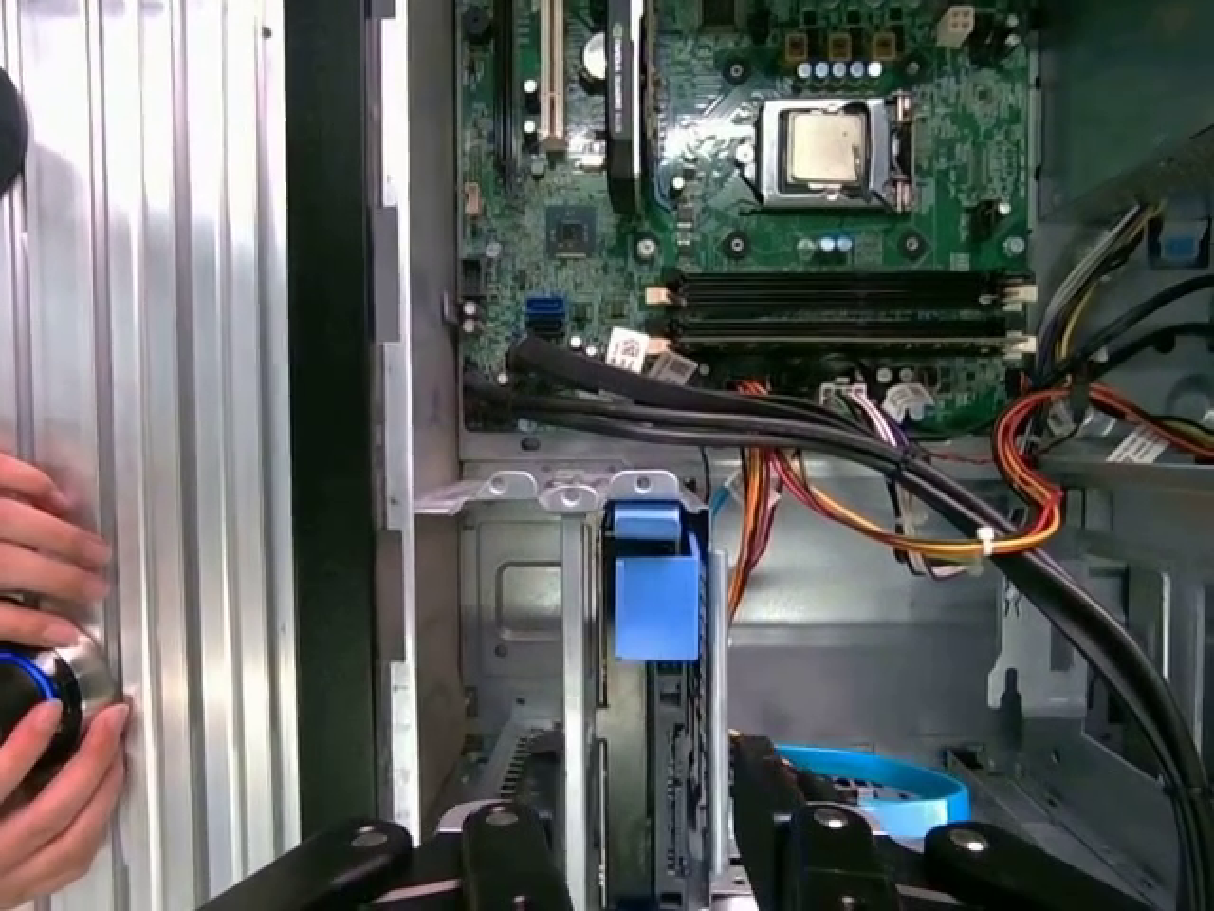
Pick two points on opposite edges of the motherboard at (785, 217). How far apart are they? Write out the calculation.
Actual size ~ 24.6 cm
Endpoints: (461, 217), (1030, 217)
Apparent size = 1030 - 461 = 569 px
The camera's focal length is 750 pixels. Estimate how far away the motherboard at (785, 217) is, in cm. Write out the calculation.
Distance = focal length * actual size / apparent size = 750 * 24.6 / 569 = 32.4 cm
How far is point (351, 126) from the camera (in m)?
0.170
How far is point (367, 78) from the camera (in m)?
0.171
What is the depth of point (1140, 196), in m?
0.296
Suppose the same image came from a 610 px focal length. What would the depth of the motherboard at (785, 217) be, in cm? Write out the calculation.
Distance = focal length * actual size / apparent size = 610 * 24.6 / 569 = 26.4 cm
